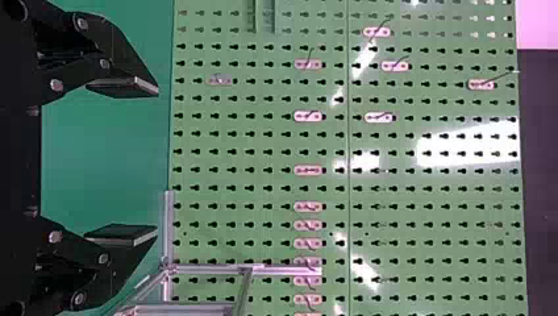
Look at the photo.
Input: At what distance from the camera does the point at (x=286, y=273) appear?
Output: 78.5 cm
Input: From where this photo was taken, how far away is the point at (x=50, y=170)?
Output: 38.1 cm
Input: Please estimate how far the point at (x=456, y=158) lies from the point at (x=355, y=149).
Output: 30.7 cm
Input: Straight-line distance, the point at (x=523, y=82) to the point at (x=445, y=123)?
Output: 36.2 cm
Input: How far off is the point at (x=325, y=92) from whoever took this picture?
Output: 84.9 cm
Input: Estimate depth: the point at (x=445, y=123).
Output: 85.5 cm
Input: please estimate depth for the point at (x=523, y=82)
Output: 94.6 cm
